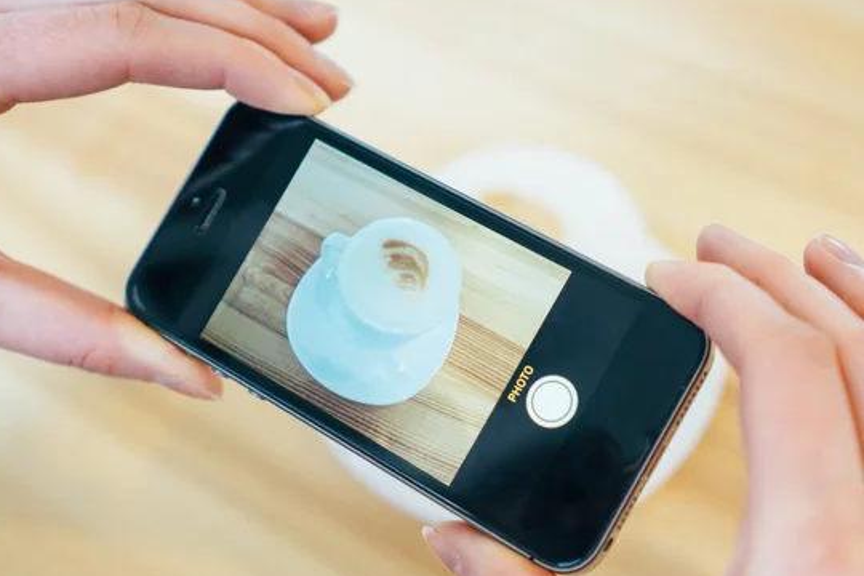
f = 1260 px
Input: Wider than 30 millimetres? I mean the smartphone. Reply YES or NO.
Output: YES.
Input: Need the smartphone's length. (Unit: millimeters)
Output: 122 millimetres.
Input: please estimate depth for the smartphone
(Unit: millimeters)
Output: 281 millimetres.
